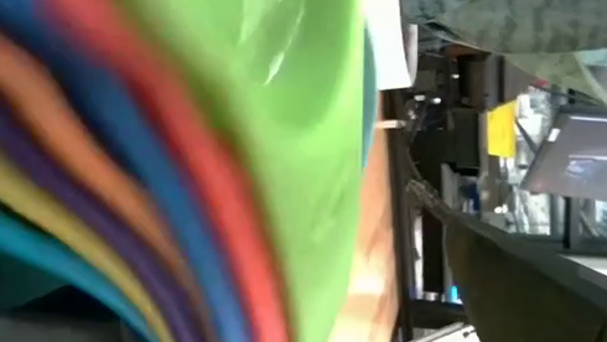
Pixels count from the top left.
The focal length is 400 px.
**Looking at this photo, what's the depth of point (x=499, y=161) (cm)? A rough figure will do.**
101 centimetres

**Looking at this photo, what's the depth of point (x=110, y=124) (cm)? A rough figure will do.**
7 centimetres

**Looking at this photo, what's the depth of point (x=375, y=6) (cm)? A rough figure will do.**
19 centimetres

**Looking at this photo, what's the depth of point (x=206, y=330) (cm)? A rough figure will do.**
8 centimetres

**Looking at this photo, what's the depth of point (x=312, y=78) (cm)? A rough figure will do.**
10 centimetres

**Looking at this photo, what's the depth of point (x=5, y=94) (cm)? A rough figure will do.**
7 centimetres

